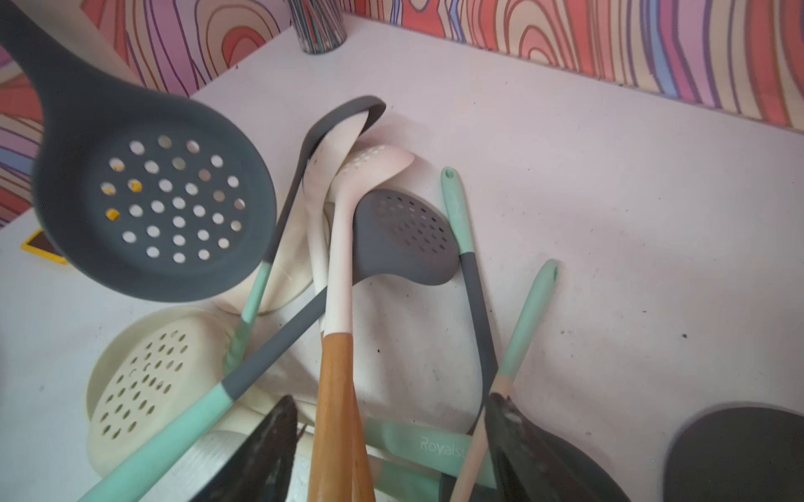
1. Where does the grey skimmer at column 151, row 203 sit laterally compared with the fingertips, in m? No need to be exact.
0.14 metres left
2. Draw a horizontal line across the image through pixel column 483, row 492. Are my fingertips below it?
no
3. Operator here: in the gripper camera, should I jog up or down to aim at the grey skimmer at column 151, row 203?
up
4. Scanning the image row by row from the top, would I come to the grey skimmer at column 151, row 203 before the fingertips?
yes
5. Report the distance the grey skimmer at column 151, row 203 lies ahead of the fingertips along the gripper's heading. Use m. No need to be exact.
0.09 metres
